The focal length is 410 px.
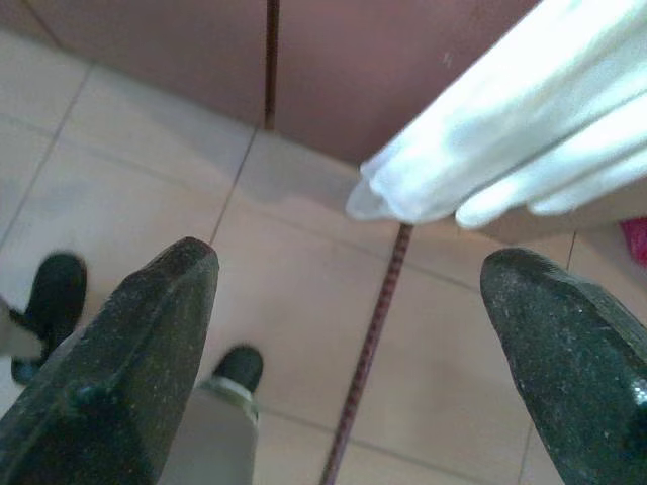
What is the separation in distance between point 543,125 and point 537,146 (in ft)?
0.064

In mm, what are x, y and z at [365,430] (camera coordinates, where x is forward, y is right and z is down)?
(648, 66, 311)

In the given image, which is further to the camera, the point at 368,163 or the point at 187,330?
the point at 368,163

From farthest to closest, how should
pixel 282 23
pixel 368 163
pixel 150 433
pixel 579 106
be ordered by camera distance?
1. pixel 368 163
2. pixel 282 23
3. pixel 579 106
4. pixel 150 433

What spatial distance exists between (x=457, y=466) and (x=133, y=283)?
0.735m

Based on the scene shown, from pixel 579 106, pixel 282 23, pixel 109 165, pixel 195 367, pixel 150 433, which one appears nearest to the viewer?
pixel 150 433

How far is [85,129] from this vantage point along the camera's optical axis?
656mm

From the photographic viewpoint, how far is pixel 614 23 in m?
0.169

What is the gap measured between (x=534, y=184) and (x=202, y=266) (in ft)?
0.827

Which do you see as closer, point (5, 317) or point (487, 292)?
point (487, 292)

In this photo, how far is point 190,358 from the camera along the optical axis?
0.082 m

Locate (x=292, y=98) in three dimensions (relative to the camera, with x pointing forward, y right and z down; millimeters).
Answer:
(534, -41, -181)

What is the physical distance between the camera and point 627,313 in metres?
0.066

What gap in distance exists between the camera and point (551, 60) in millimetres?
198

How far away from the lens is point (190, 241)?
0.311 feet

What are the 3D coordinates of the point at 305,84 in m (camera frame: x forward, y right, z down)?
(0.488, -0.022, -0.183)

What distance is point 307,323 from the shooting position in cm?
65.8

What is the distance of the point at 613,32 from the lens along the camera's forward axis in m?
0.172

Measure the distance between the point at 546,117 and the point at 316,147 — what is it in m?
0.472

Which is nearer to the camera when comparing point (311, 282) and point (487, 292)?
point (487, 292)

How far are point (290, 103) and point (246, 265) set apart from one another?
0.868ft

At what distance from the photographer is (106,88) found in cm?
66.8

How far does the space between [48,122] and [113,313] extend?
2.433ft
